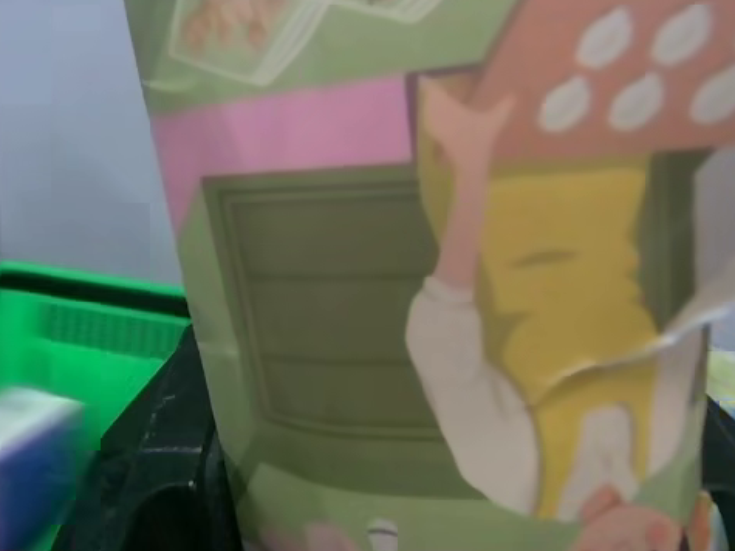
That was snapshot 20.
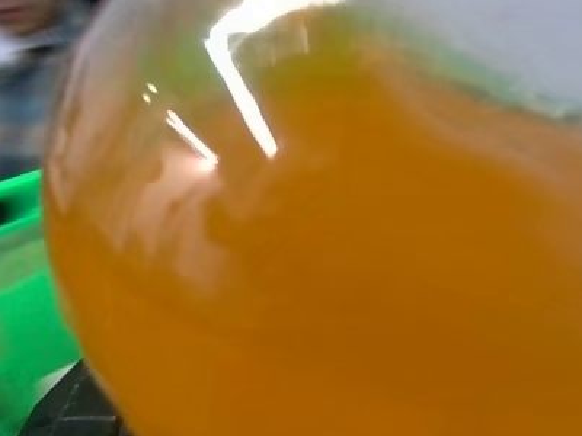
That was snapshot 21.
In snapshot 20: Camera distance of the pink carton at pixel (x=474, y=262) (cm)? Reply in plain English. Roughly 5.6 cm from the viewpoint.
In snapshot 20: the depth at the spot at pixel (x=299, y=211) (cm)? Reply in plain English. 5.6 cm, roughly.
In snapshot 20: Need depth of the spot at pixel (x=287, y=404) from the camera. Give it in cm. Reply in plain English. About 5.9 cm from the camera.
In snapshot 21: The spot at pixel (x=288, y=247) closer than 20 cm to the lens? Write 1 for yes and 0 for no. 1
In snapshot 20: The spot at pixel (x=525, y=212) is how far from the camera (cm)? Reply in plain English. 5.4 cm.
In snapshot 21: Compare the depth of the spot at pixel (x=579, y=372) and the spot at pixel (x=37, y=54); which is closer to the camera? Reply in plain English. It looks like the spot at pixel (x=579, y=372) is nearer.
